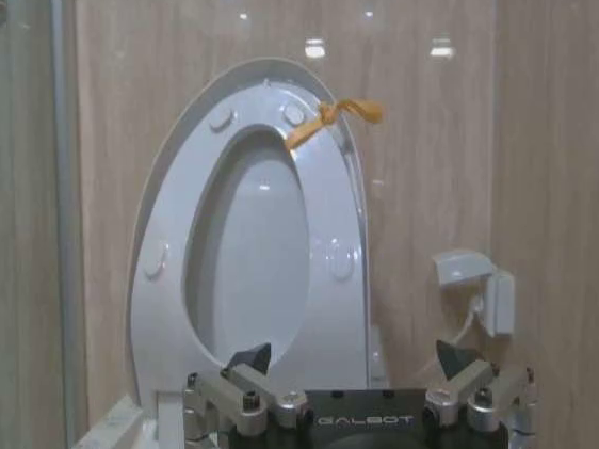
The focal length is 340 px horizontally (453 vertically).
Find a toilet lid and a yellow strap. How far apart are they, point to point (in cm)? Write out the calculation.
Toilet lid: pixel (249, 257), depth ≈ 58.5 cm
Yellow strap: pixel (368, 109), depth ≈ 56.3 cm
Offset in the image plane ≈ 27.2 cm
Depth offset = 58.5 - 56.3 = 2.2 cm
Distance = √(offset in the image plane² + depth offset²) = √(27.2² + 2.2²) = 27.3 cm
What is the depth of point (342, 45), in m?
0.829
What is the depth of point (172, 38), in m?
0.864
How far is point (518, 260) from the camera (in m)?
0.693
